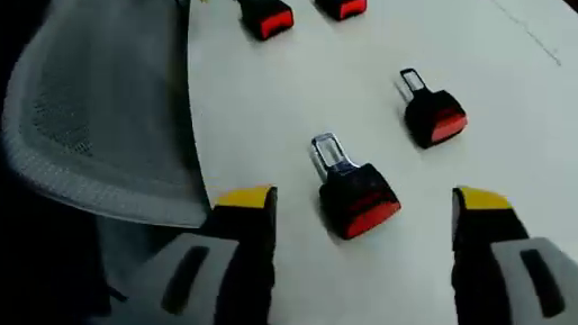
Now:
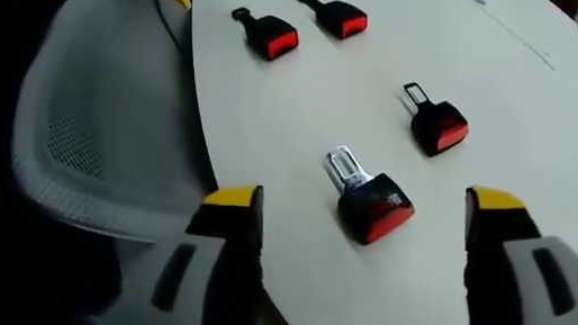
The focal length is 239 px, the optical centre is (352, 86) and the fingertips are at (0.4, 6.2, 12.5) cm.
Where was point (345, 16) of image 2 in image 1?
out of view
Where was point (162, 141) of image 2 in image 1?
[152, 119]
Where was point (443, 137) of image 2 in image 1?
[438, 128]
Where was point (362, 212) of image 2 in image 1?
[345, 204]
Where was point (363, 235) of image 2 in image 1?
[345, 229]
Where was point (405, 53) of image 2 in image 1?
[404, 39]
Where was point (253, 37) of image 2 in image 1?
[248, 17]
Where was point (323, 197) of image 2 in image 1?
[305, 185]
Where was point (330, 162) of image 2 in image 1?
[314, 148]
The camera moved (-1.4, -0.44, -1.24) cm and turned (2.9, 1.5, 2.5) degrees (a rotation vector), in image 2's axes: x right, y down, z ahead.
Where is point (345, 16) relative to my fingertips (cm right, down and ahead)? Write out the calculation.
Same point in image 1: out of view, so can't triangulate
Depth by eye: about 32.1 cm
Right of the camera: about -0.9 cm
Down from the camera: about -9.7 cm
From the fingertips = (right, down, depth) - fingertips = (-0.9, -9.7, 32.1) - (0.4, 6.2, 12.5) = (-1.3, -15.9, 19.6) cm
Between the fingers? no
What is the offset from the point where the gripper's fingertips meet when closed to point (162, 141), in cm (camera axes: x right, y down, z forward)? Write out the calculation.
Same point in image 1: (152, 119)
Lens distortion: too large to triangulate
Depth by eye: about 17.8 cm
Right of the camera: about -19.0 cm
Down from the camera: about 5.5 cm
From the fingertips = (right, down, depth) - fingertips = (-19.0, 5.5, 17.8) - (0.4, 6.2, 12.5) = (-19.4, -0.7, 5.3) cm
Between the fingers? no
